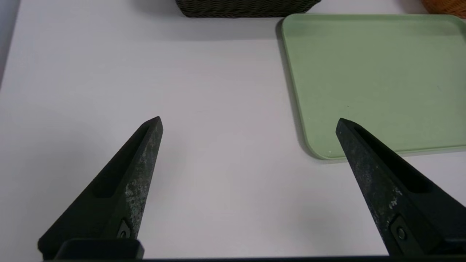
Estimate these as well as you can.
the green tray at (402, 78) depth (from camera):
0.403 m.
